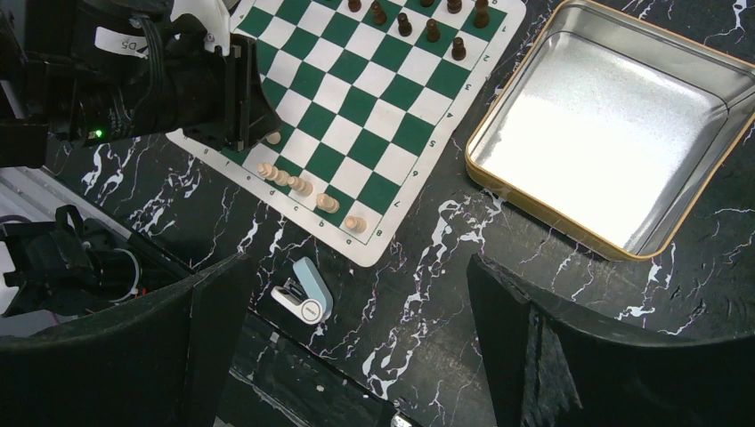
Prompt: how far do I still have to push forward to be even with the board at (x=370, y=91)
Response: about 31.0cm

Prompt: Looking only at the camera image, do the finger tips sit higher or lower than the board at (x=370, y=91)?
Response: lower

